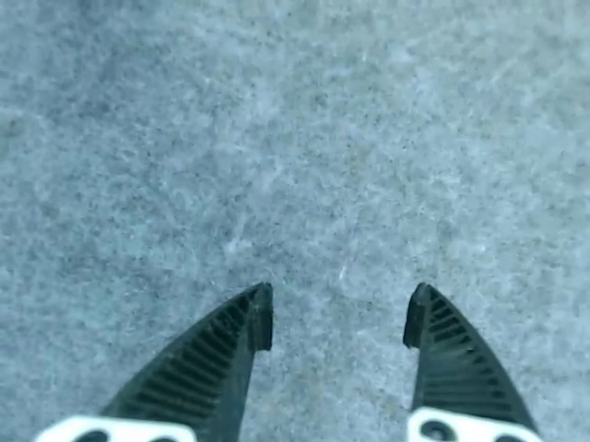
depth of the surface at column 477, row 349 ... 9.1 cm
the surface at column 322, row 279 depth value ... 14.0 cm
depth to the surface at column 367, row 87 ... 14.7 cm
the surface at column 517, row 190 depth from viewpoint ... 14.4 cm
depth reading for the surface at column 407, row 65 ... 14.8 cm
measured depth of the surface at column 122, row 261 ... 14.1 cm
